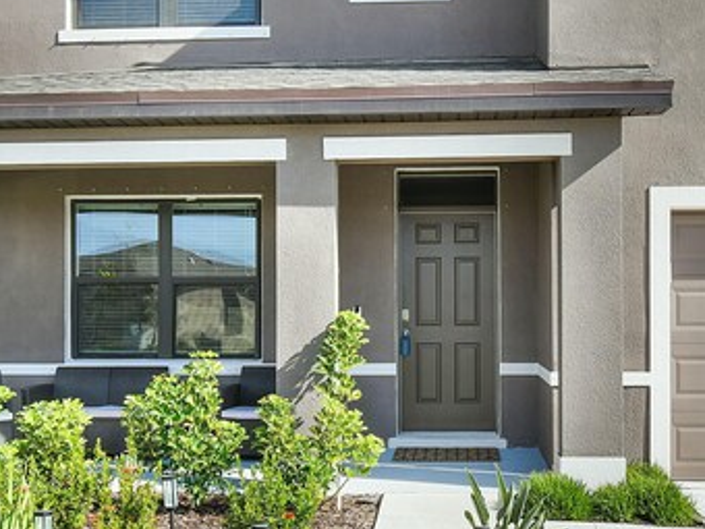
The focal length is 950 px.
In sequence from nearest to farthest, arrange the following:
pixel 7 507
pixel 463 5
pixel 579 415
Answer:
pixel 7 507 < pixel 579 415 < pixel 463 5

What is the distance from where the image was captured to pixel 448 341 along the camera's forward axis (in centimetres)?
1000

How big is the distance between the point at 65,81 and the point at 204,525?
4.57 meters

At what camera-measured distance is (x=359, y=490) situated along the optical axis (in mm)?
8158

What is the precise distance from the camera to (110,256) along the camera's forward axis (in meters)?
10.4

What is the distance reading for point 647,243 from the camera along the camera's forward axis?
8.33m

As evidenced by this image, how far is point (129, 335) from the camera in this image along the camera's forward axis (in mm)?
10387

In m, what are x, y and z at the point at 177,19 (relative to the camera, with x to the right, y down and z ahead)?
(-1.89, -2.65, 10.17)

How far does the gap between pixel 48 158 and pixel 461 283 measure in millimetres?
4269

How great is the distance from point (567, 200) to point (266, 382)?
375cm

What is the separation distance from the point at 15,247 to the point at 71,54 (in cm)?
216

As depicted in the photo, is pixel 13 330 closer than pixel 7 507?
No

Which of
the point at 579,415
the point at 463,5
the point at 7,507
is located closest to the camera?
the point at 7,507

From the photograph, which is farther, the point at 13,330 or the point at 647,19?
the point at 13,330

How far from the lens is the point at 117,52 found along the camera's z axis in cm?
1015

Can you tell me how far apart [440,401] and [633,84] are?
4100 mm

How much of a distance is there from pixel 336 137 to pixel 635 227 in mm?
2775

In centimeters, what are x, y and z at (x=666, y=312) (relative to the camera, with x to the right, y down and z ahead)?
(277, 42, 831)

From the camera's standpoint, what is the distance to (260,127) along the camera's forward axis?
8235mm

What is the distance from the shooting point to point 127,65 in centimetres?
1012

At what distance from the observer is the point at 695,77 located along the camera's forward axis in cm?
835

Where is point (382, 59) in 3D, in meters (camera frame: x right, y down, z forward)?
(0.32, -2.16, 9.85)

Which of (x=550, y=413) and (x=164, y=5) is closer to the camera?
(x=550, y=413)
